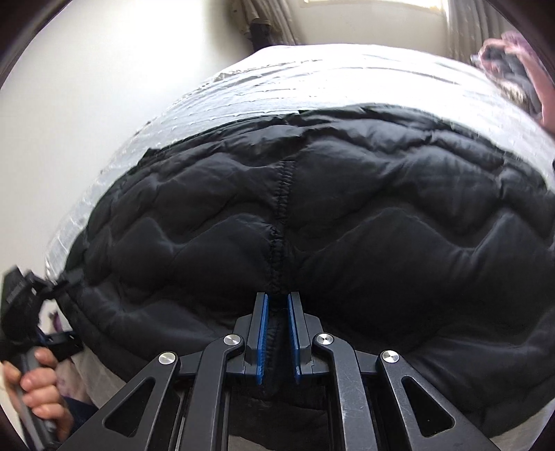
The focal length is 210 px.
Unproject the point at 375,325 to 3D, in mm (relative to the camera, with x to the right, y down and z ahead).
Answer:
(56, 47, 109)

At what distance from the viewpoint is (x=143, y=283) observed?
14.6cm

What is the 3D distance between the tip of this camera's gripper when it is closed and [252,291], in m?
0.020

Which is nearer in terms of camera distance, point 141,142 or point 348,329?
point 348,329

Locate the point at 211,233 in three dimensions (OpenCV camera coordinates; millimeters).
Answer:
(-45, -7, 139)

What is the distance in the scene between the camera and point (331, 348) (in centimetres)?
7.2

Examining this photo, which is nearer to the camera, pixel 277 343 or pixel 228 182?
pixel 277 343

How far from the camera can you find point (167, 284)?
0.144m

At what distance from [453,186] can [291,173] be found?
0.109 m

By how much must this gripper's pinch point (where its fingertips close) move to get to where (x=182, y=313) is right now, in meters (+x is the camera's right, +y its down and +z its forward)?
(-0.067, 0.011, 0.002)

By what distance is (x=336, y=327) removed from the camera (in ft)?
0.393

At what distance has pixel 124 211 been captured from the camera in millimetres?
179

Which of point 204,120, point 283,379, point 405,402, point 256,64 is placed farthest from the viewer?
point 256,64

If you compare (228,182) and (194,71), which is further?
(194,71)

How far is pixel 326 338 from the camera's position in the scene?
7.9 cm

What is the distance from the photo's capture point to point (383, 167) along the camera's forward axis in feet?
0.390

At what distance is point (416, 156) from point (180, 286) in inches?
7.51

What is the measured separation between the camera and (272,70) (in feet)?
1.883

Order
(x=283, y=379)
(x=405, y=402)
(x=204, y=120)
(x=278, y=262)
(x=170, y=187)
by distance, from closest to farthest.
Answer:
(x=405, y=402), (x=283, y=379), (x=278, y=262), (x=170, y=187), (x=204, y=120)

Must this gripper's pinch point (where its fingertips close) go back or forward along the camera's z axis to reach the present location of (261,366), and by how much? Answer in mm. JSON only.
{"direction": "back", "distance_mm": 57}

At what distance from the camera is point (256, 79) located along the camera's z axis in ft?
1.762

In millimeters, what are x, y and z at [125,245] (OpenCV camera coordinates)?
(-137, 1, 157)

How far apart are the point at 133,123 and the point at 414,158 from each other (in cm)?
161.8

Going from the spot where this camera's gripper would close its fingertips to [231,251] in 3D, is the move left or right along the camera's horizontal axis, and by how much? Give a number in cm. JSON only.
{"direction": "left", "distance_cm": 3.0}

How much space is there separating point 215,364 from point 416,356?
0.110m

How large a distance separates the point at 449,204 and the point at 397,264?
0.053 meters

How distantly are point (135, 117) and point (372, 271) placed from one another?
5.400ft
